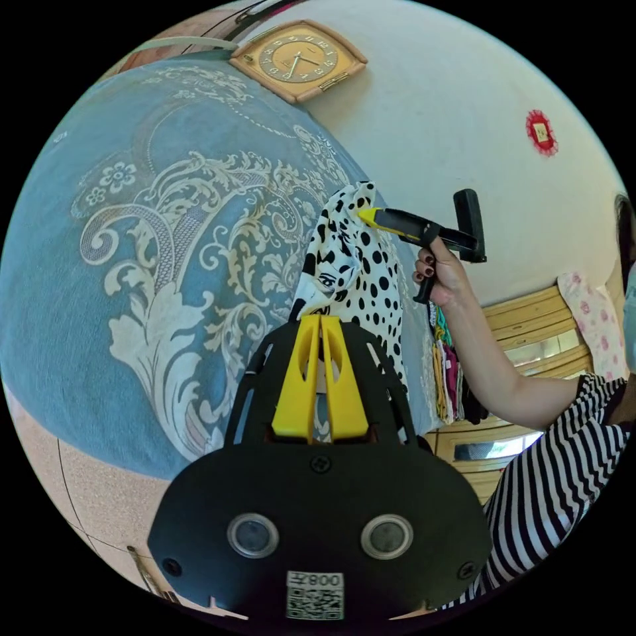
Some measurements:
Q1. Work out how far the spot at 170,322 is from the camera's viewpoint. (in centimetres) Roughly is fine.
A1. 10 centimetres

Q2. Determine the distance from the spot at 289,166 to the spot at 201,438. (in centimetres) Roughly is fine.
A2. 40 centimetres

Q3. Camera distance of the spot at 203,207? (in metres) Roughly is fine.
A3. 0.13 metres

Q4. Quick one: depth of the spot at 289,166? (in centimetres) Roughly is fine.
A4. 26 centimetres

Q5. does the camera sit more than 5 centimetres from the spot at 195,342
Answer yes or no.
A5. Yes

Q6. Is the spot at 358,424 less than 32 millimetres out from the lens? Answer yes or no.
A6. No

